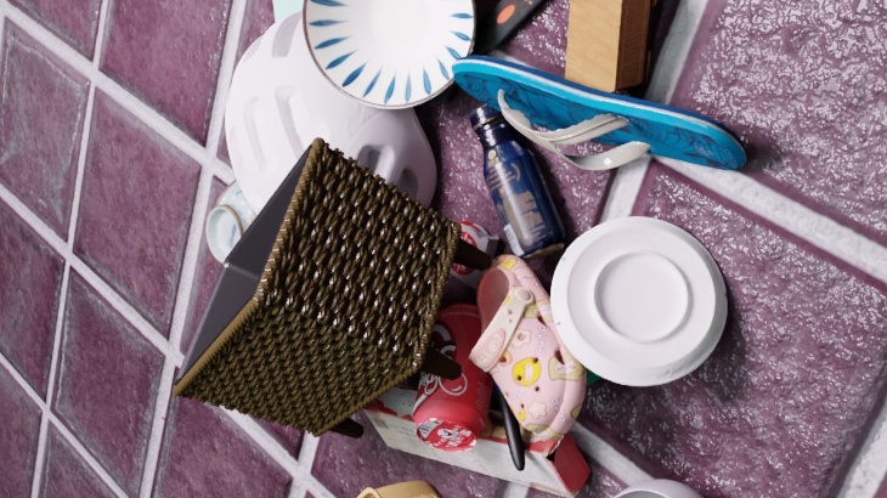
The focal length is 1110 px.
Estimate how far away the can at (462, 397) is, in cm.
114.2
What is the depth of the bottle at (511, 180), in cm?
110.8
